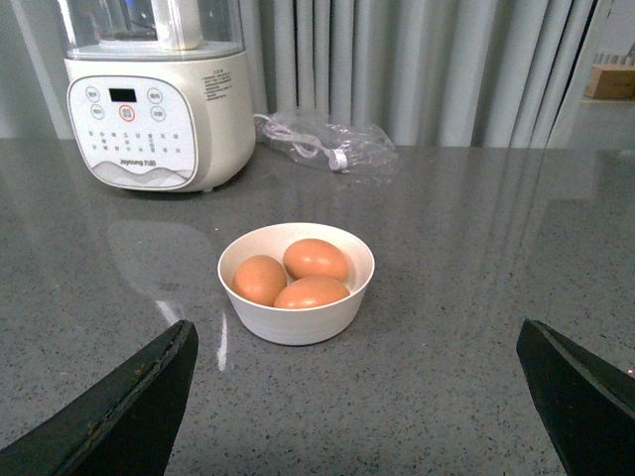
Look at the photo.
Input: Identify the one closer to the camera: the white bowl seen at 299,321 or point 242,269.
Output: The white bowl seen at 299,321.
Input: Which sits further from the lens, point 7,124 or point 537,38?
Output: Point 7,124.
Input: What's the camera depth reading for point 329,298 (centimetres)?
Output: 27.5 centimeters.
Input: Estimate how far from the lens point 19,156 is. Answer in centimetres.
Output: 69.1 centimeters.
